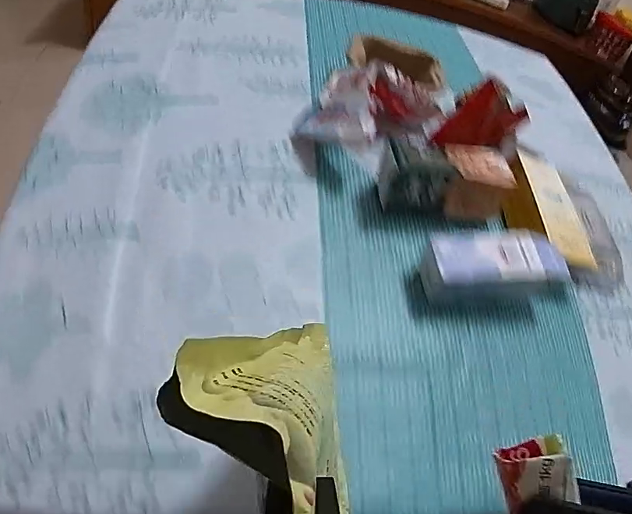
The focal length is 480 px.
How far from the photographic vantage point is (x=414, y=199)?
369mm

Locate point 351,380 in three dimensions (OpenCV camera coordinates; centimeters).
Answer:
(2.2, 7.5, 28.7)

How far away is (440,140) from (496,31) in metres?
1.689

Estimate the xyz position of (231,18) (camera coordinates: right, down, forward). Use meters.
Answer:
(-0.097, -0.302, 0.539)

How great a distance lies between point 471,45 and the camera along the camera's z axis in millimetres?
628

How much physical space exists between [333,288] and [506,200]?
0.558 feet

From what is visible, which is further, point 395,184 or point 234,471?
point 395,184

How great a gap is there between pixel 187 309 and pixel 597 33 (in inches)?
88.42

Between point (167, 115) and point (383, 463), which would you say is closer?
point (383, 463)

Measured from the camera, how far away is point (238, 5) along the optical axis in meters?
0.564

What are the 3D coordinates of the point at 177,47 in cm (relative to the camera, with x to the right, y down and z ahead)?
(-14.4, -23.8, 48.0)

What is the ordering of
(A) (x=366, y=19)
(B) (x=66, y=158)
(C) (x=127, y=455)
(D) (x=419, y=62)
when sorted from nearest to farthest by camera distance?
(C) (x=127, y=455), (B) (x=66, y=158), (D) (x=419, y=62), (A) (x=366, y=19)

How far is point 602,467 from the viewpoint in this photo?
28.5cm

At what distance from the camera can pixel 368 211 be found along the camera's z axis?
0.374 metres

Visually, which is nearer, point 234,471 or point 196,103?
point 234,471

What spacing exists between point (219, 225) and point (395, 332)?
0.469ft

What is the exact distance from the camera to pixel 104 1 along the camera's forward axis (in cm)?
144.1

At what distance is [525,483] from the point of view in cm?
15.4

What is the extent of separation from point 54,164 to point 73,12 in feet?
6.589

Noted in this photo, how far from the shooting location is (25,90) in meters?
1.414

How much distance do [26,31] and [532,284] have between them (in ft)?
7.309

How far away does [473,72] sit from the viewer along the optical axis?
0.573 meters

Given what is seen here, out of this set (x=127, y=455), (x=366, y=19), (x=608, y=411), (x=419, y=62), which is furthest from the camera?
(x=366, y=19)
